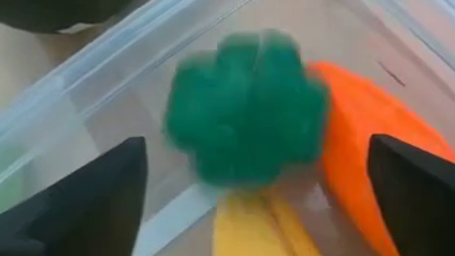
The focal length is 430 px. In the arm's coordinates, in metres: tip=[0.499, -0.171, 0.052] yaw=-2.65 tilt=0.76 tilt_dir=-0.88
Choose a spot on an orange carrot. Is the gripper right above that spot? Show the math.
Orange carrot: at (351, 131)
Spot straight below the gripper: (264, 160)
Offset right in the picture ≈ 0.026 m
Offset up in the picture ≈ 0.010 m
Picture right, in the arm's axes = (cos(yaw), sin(yaw)) = (cos(-2.65), sin(-2.65)) = (-0.882, -0.472)
Picture up, in the arm's axes = (-sin(yaw), cos(yaw)) = (0.472, -0.882)
Move = offset right × picture right + offset up × picture up = 0.026 × (-0.882, -0.472) + 0.010 × (0.472, -0.882) = (-0.018, -0.021) m
Target = tip + move = (0.499, -0.171) + (-0.018, -0.021) = (0.481, -0.192) m
Distance to move = √((-0.018)² + (-0.021)²) = 0.028 m
Lined up (within 0.02 m)? 0.028 ≥ 0.02, so no
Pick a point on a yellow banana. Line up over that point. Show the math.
Yellow banana: at (276, 252)
Spot straight below the gripper: (264, 160)
Offset right in the picture ≈ 0.002 m
Offset up in the picture ≈ -0.025 m
Picture right, in the arm's axes = (cos(yaw), sin(yaw)) = (cos(-2.65), sin(-2.65)) = (-0.882, -0.472)
Picture up, in the arm's axes = (-sin(yaw), cos(yaw)) = (0.472, -0.882)
Move = offset right × picture right + offset up × picture up = 0.002 × (-0.882, -0.472) + (-0.025) × (0.472, -0.882) = (-0.014, 0.021) m
Target = tip + move = (0.499, -0.171) + (-0.014, 0.021) = (0.485, -0.150) m
Distance to move = √((-0.014)² + 0.021²) = 0.025 m
Lined up already (within 0.02 m)? 0.025 ≥ 0.02, so no
